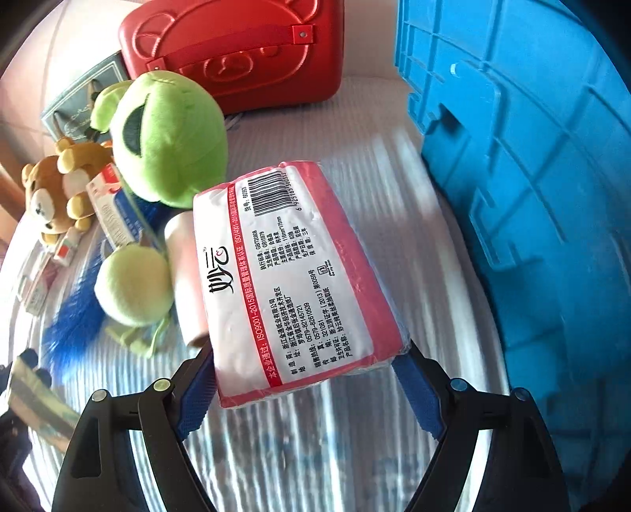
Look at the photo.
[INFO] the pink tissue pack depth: 9cm
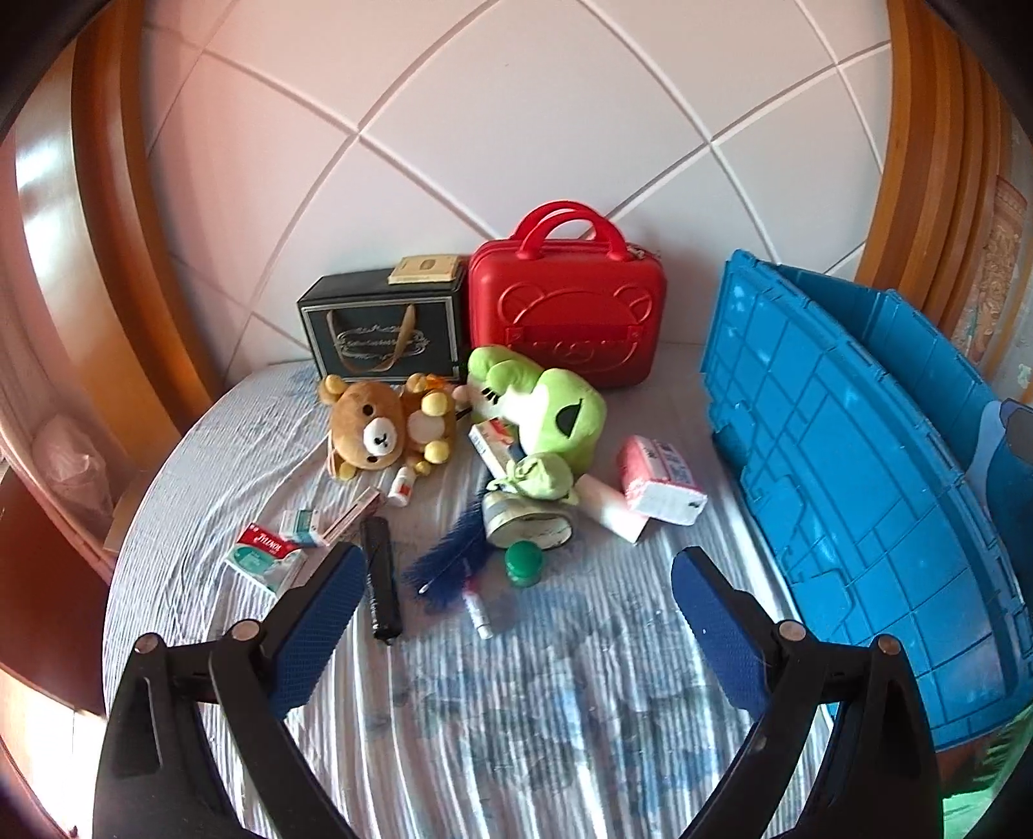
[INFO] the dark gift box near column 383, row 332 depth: 60cm
